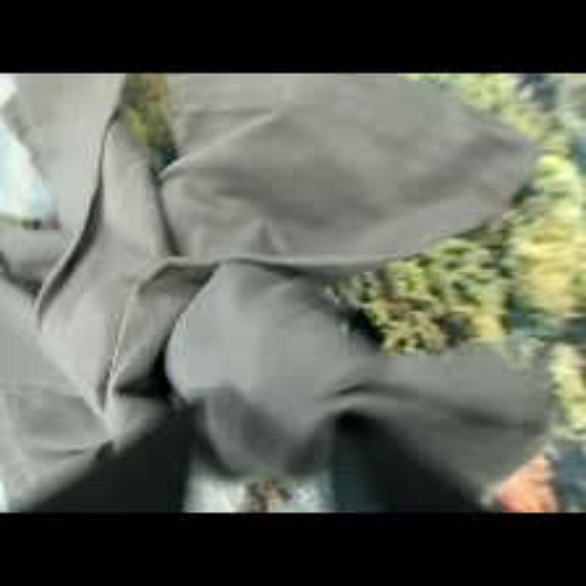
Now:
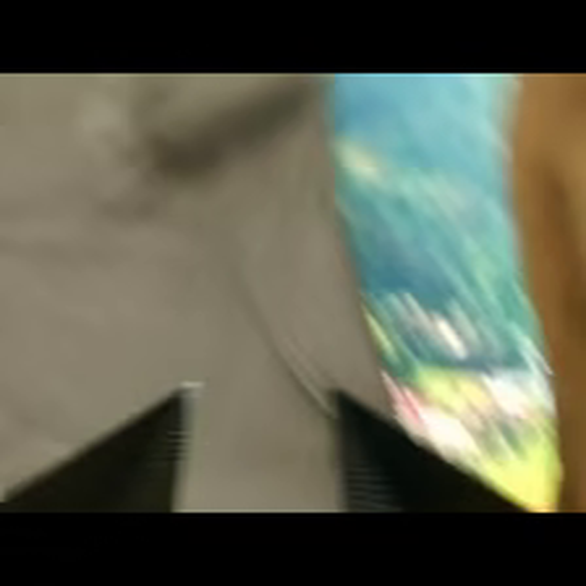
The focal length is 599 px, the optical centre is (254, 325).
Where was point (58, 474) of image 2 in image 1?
on the gripper
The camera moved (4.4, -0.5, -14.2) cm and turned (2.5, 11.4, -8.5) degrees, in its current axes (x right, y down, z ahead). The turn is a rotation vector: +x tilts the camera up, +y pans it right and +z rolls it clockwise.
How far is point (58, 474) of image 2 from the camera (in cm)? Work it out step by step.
In image 1: it moves with the camera, so can't triangulate
Estimated depth ≈ 15.5 cm
